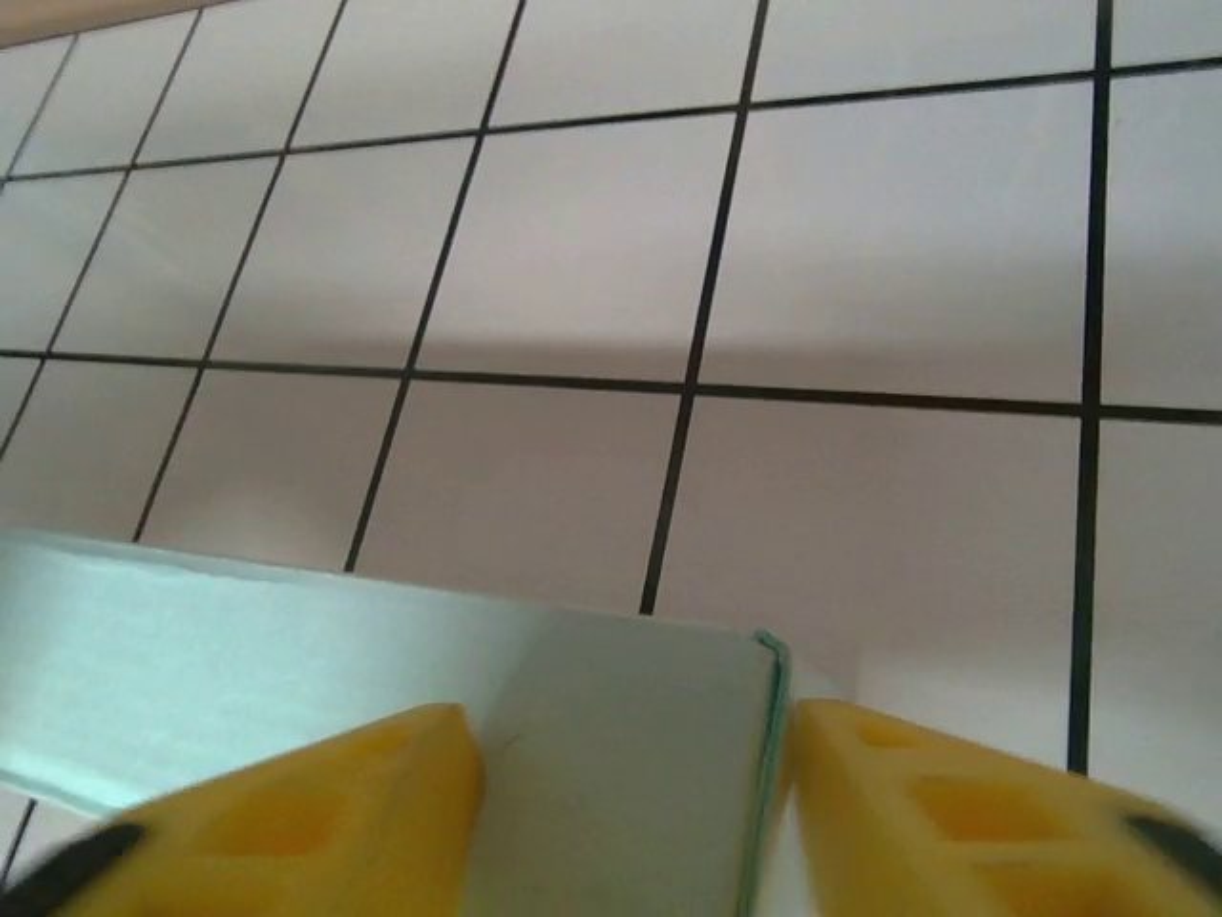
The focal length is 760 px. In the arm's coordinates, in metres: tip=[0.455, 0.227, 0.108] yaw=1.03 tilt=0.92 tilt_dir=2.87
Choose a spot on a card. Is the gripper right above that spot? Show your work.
Card: at (592, 746)
Where the gripper would land: (641, 747)
Gap right in the picture ≈ -0.006 m
Gap up in the picture ≈ 0.001 m
Picture right, in the arm's axes = (cos(yaw), sin(yaw)) = (cos(1.03), sin(1.03)) = (0.515, 0.857)
Picture up, in the arm's axes = (-sin(yaw), cos(yaw)) = (-0.857, 0.515)
Move = gap right × picture right + gap up × picture up = -0.006 × (0.515, 0.857) + 0.001 × (-0.857, 0.515) = (-0.004, -0.005) m
New position = tip + move = (0.455, 0.227) + (-0.004, -0.005) = (0.451, 0.222) m
Length of the move = √((-0.004)² + (-0.005)²) = 0.006 m
Lined up (within 0.02 m)? 0.006 < 0.02, so yes
